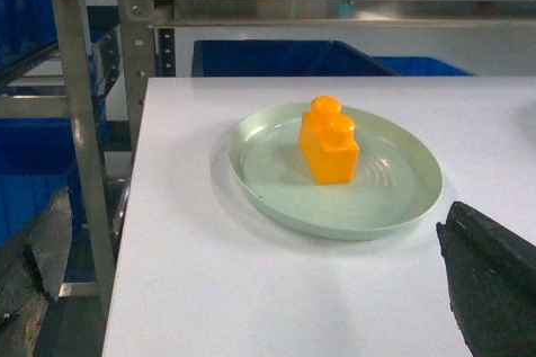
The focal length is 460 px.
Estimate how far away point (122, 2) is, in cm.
61.6
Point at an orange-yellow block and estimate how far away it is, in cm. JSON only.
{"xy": [327, 141], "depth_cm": 37.2}
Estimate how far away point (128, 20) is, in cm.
63.4
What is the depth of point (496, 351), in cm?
8.5
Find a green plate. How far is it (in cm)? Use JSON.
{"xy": [396, 186], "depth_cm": 38.5}
